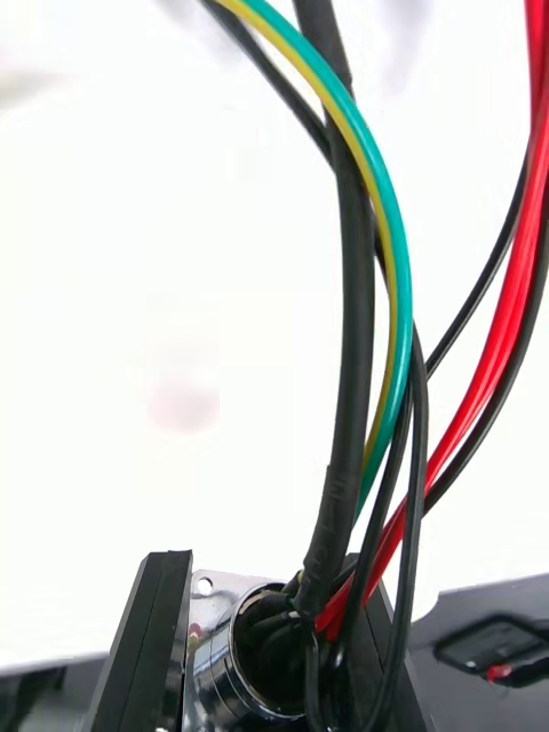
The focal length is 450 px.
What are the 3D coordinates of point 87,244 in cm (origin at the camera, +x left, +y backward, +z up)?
(4.6, -11.2, 3.0)

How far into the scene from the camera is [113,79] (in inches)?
3.65

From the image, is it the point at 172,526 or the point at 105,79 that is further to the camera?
the point at 172,526

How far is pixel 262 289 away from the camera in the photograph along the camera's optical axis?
0.123 m

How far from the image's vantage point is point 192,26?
8.8 centimetres

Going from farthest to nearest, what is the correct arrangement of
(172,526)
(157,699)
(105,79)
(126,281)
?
1. (172,526)
2. (126,281)
3. (105,79)
4. (157,699)

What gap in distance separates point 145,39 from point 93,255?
0.162 ft

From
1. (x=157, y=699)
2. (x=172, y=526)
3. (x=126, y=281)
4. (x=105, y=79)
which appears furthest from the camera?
(x=172, y=526)

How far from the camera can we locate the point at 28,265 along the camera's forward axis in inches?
4.49

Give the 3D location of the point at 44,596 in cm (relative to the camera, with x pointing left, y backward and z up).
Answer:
(10.7, -21.0, -11.0)

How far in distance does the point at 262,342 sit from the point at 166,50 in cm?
7.3

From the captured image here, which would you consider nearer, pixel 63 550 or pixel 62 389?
pixel 62 389

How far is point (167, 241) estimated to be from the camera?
0.114 meters

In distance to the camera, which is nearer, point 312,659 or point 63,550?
point 312,659

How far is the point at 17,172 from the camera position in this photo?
0.332 ft

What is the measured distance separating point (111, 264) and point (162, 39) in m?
0.052

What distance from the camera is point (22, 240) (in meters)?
0.110

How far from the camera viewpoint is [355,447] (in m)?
0.068

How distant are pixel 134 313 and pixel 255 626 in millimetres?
83

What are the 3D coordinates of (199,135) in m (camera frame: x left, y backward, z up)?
(0.016, -0.101, 0.052)

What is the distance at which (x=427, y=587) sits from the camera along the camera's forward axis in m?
0.209

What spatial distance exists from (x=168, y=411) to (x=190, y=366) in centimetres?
1.9

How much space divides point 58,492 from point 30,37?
0.458ft
